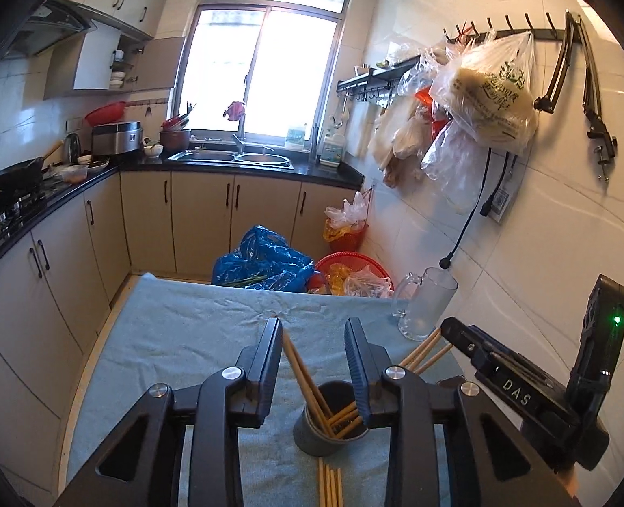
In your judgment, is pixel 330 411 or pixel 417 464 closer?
pixel 417 464

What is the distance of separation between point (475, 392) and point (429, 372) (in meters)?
0.447

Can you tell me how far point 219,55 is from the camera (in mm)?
1343

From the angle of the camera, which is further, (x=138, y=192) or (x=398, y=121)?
(x=138, y=192)

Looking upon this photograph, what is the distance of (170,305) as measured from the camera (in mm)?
437

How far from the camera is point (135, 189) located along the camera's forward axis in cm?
115.0

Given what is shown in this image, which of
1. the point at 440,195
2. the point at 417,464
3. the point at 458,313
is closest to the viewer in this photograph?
the point at 417,464

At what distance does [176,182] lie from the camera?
1.196 metres

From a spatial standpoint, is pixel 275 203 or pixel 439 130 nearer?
pixel 439 130

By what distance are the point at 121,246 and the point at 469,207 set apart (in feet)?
5.808

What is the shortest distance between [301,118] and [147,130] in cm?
118.6

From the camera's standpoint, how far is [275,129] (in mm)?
1721

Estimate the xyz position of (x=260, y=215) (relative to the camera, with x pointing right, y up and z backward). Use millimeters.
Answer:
(-290, 215, -1389)

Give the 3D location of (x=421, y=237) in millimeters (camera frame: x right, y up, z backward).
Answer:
(394, 59, -838)

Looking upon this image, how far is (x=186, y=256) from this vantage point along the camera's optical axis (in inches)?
56.40

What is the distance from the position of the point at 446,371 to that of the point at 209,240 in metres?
1.367

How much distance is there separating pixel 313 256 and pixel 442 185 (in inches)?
42.06

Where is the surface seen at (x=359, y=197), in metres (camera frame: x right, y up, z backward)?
(0.234, 0.275, -1.187)

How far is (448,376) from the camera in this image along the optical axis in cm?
41.8

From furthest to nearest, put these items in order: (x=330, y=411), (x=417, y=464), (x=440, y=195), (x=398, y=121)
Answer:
(x=398, y=121) > (x=440, y=195) > (x=330, y=411) > (x=417, y=464)

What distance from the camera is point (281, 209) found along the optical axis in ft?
4.576

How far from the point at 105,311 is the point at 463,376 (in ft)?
5.408

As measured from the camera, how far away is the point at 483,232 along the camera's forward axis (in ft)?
1.834
